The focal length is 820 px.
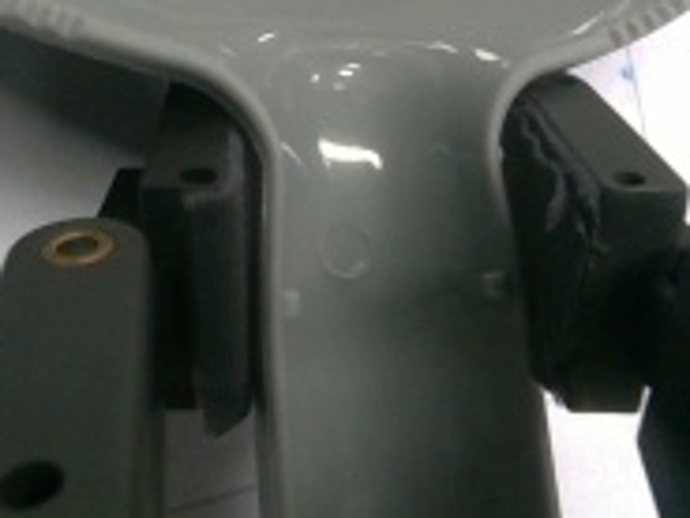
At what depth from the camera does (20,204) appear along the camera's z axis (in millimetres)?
103

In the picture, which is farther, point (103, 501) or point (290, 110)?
point (290, 110)

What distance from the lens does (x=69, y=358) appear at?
2.48 inches

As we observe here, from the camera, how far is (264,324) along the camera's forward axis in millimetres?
88

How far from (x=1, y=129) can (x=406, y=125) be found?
0.172 ft

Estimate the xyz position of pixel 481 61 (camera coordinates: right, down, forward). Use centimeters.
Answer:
(1.7, -2.5, 10.0)

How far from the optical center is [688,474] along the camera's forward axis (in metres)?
0.079

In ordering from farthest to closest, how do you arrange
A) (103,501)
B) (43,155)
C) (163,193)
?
(43,155) > (163,193) > (103,501)

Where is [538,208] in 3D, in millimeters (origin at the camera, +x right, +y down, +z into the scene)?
(21, -6, 91)

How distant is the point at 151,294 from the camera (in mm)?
73

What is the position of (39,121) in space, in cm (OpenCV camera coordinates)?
(-4.1, -1.8, 10.6)

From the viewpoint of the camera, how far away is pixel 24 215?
10.3 cm

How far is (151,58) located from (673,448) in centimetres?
6.6

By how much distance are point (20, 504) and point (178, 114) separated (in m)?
0.049

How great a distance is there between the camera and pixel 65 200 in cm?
10.6

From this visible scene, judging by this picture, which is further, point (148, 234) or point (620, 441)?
point (620, 441)

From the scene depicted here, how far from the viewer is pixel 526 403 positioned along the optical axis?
89 millimetres

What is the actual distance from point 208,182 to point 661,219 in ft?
0.147

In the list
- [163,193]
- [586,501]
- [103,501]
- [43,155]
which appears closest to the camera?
[103,501]

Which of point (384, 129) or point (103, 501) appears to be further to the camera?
point (384, 129)

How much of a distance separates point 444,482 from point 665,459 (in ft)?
0.072

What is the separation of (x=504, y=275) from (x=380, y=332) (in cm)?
1.6

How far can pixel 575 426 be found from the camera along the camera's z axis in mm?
131
